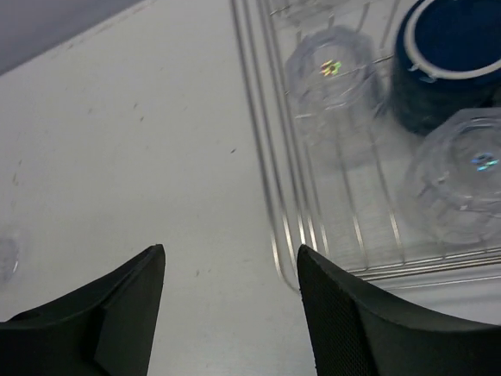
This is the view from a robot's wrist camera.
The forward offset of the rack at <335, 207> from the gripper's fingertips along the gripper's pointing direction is 5.2 inches.
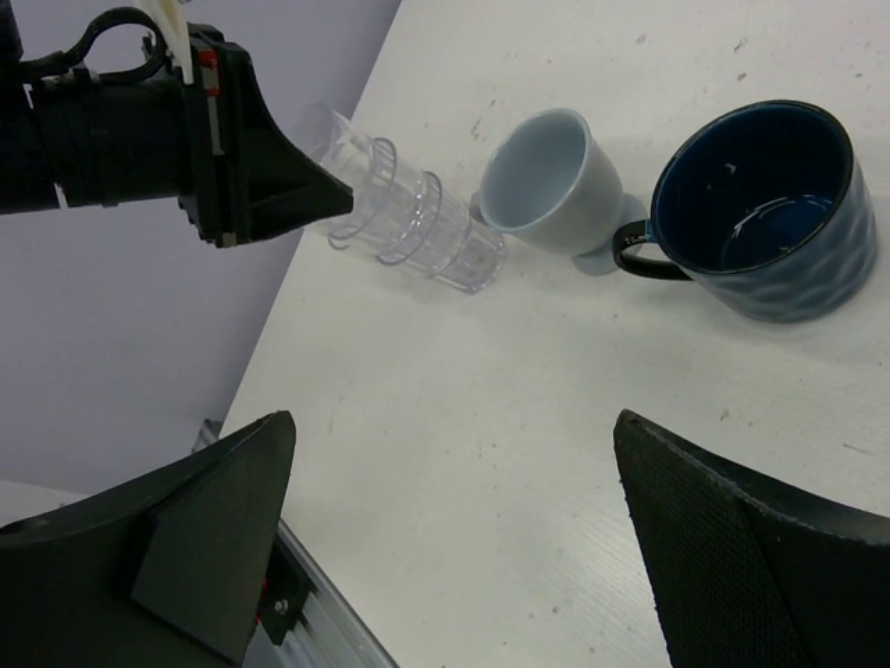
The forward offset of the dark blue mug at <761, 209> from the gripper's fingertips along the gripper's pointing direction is 7.1 inches.
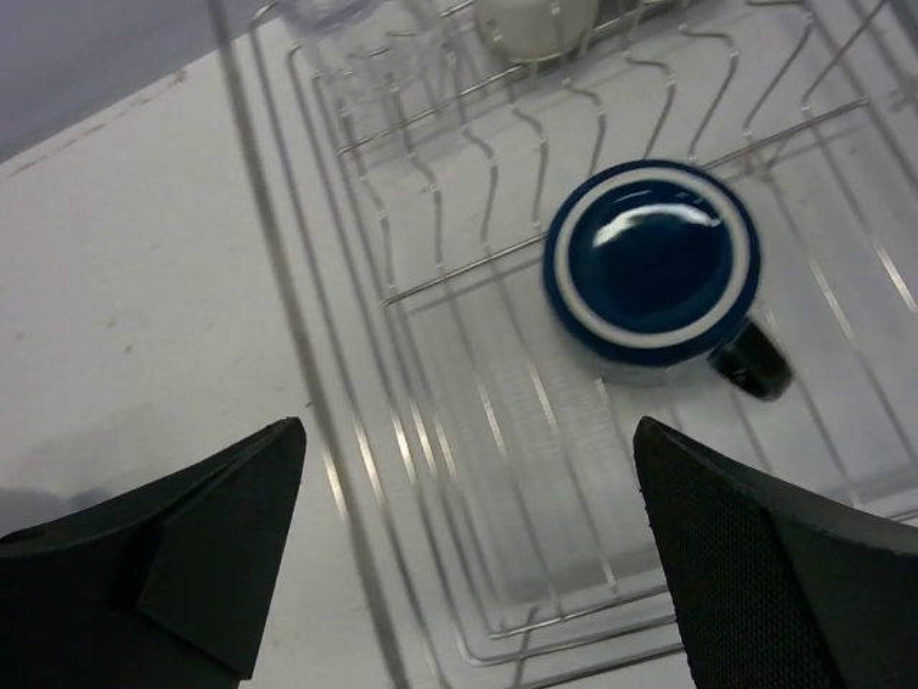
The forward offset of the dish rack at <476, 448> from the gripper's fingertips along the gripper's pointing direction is 3.5 inches.
